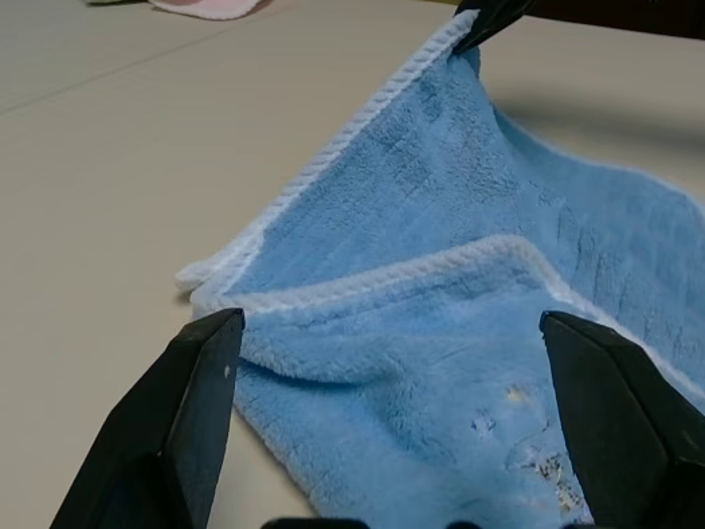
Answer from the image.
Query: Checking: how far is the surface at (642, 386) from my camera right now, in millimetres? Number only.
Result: 86
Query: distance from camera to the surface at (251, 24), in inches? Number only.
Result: 23.0
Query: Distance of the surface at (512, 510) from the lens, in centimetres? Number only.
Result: 15.7
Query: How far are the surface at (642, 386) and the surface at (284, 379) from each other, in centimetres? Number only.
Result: 13.3
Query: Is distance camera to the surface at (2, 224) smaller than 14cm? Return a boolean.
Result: false
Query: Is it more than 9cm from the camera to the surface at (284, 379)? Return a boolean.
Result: true
